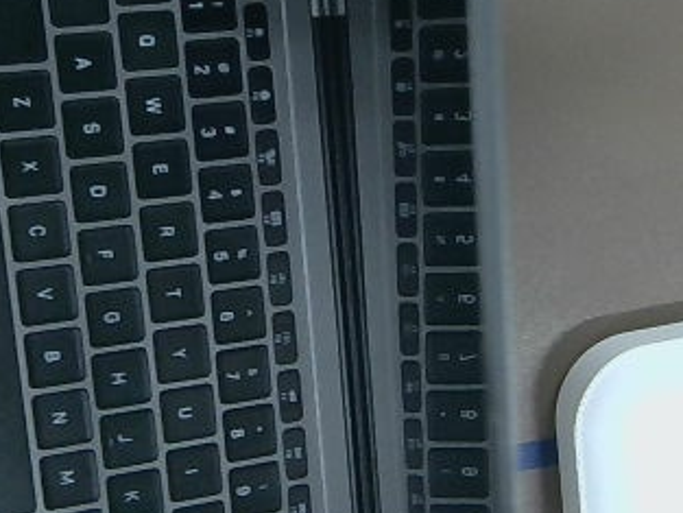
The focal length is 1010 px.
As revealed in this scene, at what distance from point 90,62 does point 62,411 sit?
105 mm

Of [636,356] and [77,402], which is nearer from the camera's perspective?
[77,402]

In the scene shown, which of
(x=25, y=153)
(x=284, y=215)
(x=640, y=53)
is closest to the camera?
(x=25, y=153)

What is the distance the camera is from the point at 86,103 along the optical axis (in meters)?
0.293

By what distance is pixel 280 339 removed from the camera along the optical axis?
1.058 ft

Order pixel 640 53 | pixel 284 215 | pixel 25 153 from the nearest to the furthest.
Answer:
pixel 25 153 < pixel 284 215 < pixel 640 53

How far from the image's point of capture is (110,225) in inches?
11.92

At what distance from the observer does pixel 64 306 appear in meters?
0.303

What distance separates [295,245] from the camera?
320 millimetres

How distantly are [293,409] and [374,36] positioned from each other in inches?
4.76

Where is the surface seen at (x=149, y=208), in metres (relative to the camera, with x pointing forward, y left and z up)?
(0.304, 0.058, 0.014)

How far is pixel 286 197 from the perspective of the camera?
0.316m

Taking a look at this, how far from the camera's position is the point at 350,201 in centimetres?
32.1

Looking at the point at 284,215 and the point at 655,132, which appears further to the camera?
the point at 655,132

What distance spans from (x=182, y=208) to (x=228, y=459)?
0.267 ft

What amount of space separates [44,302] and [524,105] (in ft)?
0.539

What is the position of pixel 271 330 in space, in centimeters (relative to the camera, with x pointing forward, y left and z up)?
(32.2, 2.2, -2.3)

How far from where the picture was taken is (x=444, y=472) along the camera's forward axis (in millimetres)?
347

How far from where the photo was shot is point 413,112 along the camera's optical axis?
320 mm

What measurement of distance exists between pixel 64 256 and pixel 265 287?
0.204 ft

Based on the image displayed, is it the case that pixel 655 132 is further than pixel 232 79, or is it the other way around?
pixel 655 132

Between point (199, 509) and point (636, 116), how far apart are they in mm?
192

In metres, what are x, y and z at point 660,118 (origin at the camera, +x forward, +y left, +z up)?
(0.344, -0.108, 0.047)
